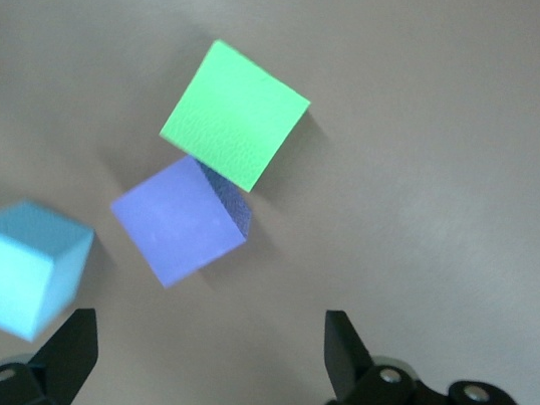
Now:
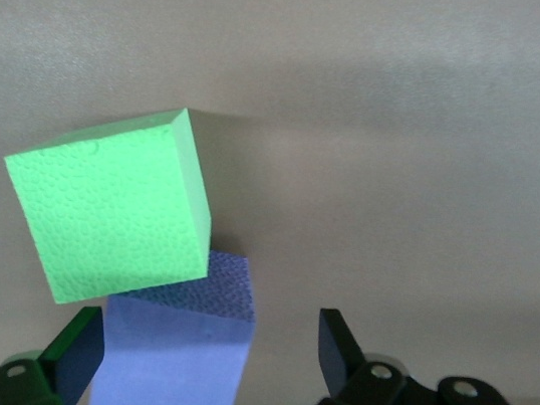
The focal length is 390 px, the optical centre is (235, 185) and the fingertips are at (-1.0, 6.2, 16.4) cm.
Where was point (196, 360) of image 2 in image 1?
[192, 233]
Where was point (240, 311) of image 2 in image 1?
[241, 228]
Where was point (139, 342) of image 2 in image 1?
[177, 194]
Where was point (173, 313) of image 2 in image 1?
[211, 195]
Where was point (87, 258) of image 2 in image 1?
[201, 126]
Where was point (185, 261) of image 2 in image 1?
[246, 174]
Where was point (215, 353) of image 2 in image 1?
[207, 237]
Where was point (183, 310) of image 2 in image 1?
[218, 198]
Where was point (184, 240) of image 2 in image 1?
[257, 163]
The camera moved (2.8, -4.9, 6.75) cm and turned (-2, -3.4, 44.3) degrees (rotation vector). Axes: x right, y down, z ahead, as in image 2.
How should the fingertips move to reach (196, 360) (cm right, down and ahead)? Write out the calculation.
Match in image 1: (192, 233)
Lens distortion: small
Corrected for the turn = (192, 233) rotated by (2, 3.4, -44.3) degrees = (254, 228)
Disparity in y = 228 − 360 = -132 px
Pixels from centre = 228 − 185 = 43 px
Depth = (focal length × move down − pixels from centre × move ahead) ÷ disparity = (390 × (-4.9) − 43 × 6.75) ÷ (-132) = (-1911 − 290.25) ÷ (-132) = -2201.25 ÷ (-132) = 16.7 cm
Right of the camera = (x − centre x) × depth ÷ focal length = (196 − 235) × 16.7 ÷ 390 = -1.7 cm
Down from the camera = (y − centre y) × depth ÷ focal length = (360 − 185) × 16.7 ÷ 390 = 7.5 cm
Offset = (right, down, depth) − fingertips = (-1.7, 7.5, 16.7) − (-1.0, 6.2, 16.4) = (-0.7, 1.3, 0.3) cm
Would closing now pinch that exact spot? maybe
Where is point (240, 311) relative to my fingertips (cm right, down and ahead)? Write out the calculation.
Match in image 1: (241, 228)
Lens distortion: small
Corrected for the turn = (241, 228) rotated by (2, 3.4, -44.3) degrees = (285, 191)
Disparity in y = 191 − 311 = -120 px
Pixels from centre = 191 − 185 = 6 px
Depth = (focal length × move down − pixels from centre × move ahead) ÷ disparity = (390 × (-4.9) − 6 × 6.75) ÷ (-120) = (-1911 − 40.5) ÷ (-120) = -1951.5 ÷ (-120) = 16.3 cm
Right of the camera = (x − centre x) × depth ÷ focal length = (240 − 235) × 16.3 ÷ 390 = 0.2 cm
Down from the camera = (y − centre y) × depth ÷ focal length = (311 − 185) × 16.3 ÷ 390 = 5.3 cm
Offset = (right, down, depth) − fingertips = (0.2, 5.3, 16.3) − (-1.0, 6.2, 16.4) = (1.2, -0.9, -0.1) cm
Would closing now pinch that exact spot? yes
